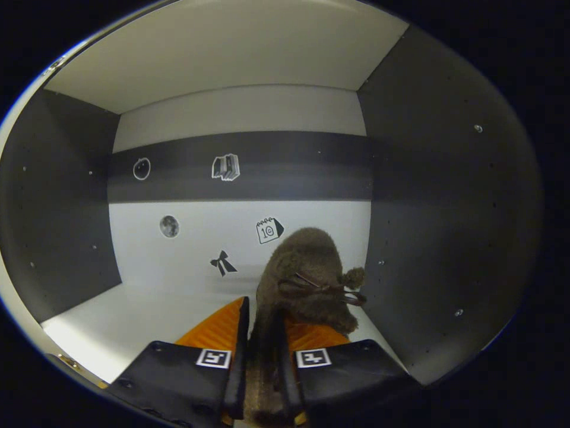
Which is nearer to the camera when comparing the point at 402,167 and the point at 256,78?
the point at 402,167

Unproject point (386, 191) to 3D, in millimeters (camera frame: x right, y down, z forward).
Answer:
(149, -38, 245)

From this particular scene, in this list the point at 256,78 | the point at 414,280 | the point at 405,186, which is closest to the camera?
the point at 414,280

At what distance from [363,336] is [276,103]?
434mm

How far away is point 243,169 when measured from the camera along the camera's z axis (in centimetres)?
28.1

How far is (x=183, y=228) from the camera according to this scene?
0.929 feet

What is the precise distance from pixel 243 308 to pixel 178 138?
12.43 inches

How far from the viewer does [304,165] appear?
286 mm

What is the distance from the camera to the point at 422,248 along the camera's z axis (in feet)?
0.533

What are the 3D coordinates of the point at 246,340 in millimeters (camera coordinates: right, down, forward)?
(-19, 79, 81)

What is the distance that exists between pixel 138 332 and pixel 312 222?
1.108 feet

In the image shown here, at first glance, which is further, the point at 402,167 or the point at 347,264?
the point at 347,264

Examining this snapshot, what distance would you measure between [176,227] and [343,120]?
35.6cm

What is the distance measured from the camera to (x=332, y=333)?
8.9 cm

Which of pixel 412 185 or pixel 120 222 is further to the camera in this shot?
pixel 120 222

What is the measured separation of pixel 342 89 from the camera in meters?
0.275

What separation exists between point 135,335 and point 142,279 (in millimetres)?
168

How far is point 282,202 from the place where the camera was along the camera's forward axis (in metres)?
0.289

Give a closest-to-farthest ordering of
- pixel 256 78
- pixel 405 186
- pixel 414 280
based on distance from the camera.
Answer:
pixel 414 280, pixel 405 186, pixel 256 78

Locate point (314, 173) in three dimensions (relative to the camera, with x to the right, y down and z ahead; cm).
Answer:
(4.7, -7.1, 28.8)

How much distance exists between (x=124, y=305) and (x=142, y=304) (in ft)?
0.128

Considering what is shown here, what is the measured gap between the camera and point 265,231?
0.291 metres

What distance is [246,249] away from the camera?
29.1 cm
